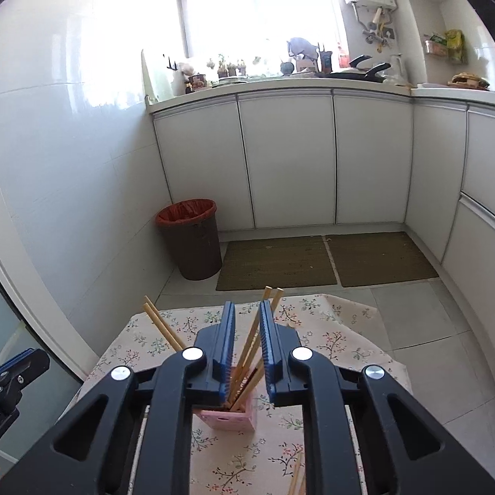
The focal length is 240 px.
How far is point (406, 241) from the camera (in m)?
1.03
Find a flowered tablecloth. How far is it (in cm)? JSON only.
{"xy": [347, 343], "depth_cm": 37.4}
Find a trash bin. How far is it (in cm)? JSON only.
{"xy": [191, 238], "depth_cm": 90.4}
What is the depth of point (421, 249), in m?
0.95
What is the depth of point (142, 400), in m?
0.06
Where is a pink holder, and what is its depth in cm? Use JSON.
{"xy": [231, 419], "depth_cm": 24.4}
